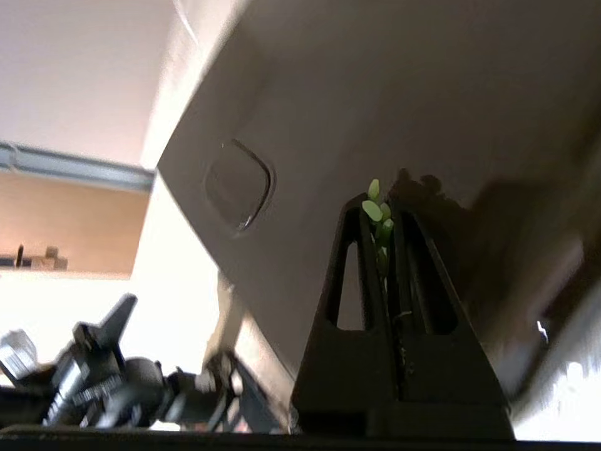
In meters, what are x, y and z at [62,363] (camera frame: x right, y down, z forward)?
(-0.295, 0.172, 0.532)

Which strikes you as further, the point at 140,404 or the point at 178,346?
the point at 178,346

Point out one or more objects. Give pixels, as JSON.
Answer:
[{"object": "lid", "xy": [377, 94]}]

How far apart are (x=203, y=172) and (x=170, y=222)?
0.833 metres

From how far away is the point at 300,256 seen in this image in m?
0.192

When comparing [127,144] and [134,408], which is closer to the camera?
[134,408]

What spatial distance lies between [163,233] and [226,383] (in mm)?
525

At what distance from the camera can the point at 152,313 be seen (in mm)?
1083

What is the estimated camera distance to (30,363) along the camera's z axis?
51.6 centimetres

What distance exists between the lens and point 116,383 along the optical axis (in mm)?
554

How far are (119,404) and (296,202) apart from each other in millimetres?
497

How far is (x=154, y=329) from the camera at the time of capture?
1053 millimetres

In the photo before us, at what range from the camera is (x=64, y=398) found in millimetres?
528

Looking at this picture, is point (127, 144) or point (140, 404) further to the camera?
point (127, 144)

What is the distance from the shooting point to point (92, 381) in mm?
533

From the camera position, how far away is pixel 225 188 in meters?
0.235

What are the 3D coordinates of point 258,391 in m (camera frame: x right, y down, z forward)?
(-0.065, 0.259, 0.642)

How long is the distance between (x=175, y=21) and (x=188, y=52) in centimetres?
15.9
